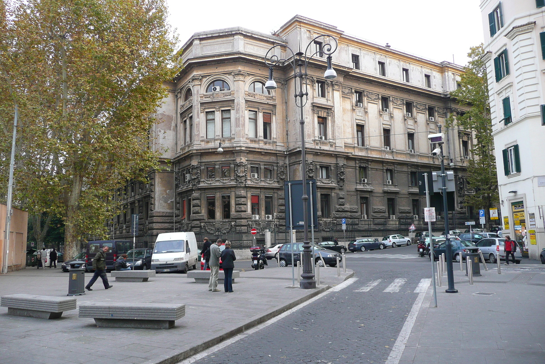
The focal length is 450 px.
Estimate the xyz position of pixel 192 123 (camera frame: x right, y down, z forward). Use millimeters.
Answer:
(-7332, -5410, 41781)

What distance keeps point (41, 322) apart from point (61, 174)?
20436 millimetres

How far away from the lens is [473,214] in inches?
2077

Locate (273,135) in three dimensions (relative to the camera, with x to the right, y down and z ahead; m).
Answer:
(0.10, -4.22, 41.59)

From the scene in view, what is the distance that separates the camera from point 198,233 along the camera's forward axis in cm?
3962

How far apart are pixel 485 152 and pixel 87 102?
121ft

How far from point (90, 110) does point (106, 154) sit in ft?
9.07

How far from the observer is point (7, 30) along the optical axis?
2636 centimetres

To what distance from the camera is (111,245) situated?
26812 millimetres

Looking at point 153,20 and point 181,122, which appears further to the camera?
point 181,122

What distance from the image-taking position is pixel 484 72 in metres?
42.1

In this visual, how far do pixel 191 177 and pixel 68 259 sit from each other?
1521cm

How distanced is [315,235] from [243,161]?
9.54m

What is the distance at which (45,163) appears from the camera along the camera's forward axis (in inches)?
1347

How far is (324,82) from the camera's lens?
4347 cm

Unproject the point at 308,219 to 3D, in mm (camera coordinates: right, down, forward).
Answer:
(1160, 1219, 14773)

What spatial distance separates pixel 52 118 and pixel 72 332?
21.6 metres

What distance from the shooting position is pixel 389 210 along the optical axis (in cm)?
4762

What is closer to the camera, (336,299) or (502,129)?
(336,299)

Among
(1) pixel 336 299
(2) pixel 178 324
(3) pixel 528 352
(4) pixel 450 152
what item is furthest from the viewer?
(4) pixel 450 152

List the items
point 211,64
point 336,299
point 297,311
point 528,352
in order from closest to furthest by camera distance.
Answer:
point 528,352, point 297,311, point 336,299, point 211,64

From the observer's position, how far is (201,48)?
4106cm

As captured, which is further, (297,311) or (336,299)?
(336,299)
